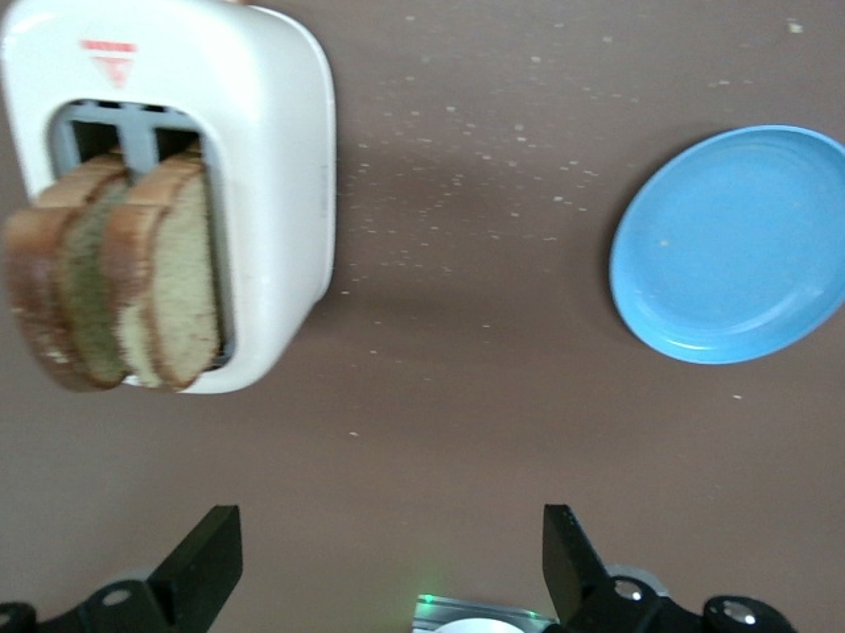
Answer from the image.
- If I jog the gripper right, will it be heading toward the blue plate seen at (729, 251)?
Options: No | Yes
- Yes
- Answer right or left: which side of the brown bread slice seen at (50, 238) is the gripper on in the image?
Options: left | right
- right
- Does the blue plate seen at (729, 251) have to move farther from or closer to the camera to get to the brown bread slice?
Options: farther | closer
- closer
